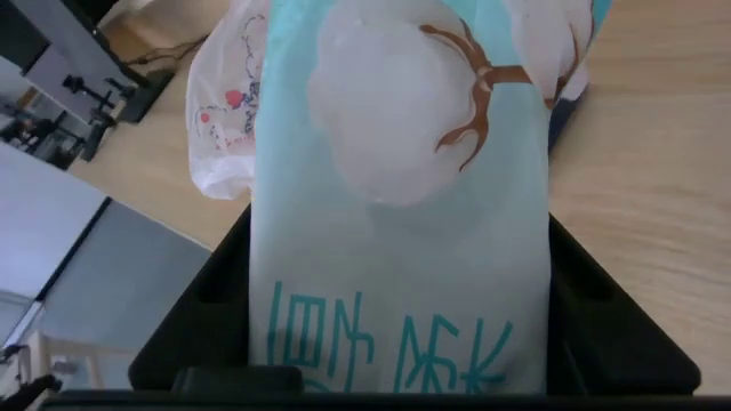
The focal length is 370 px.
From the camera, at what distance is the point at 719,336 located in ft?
0.538

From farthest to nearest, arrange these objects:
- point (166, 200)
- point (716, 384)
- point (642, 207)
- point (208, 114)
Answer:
point (166, 200), point (208, 114), point (642, 207), point (716, 384)

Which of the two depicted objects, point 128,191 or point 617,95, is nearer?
point 617,95

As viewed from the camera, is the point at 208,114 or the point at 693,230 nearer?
the point at 693,230

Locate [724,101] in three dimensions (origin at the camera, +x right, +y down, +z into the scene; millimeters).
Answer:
(209, -59, 214)

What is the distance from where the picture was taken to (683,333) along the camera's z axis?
171 millimetres

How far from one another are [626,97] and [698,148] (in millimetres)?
60

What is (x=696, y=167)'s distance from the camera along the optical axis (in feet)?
0.666

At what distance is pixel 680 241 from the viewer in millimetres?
189

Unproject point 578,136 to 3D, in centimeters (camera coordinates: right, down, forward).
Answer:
(14.7, -4.6, 25.4)

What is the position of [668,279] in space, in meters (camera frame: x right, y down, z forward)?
(0.152, 0.038, 0.184)

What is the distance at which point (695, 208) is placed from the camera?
193 millimetres

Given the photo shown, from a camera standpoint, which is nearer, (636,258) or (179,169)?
(636,258)

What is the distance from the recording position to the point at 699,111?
219 millimetres

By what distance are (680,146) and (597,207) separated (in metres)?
0.057

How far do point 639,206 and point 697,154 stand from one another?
43 mm

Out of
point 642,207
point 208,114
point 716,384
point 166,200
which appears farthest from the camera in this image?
point 166,200

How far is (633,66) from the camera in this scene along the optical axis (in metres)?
0.261

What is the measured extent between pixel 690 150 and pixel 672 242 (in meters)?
0.060

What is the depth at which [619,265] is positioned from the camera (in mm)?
199

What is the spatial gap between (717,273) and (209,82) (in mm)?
486

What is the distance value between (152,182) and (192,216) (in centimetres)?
26.1

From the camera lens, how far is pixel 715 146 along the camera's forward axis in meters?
0.204
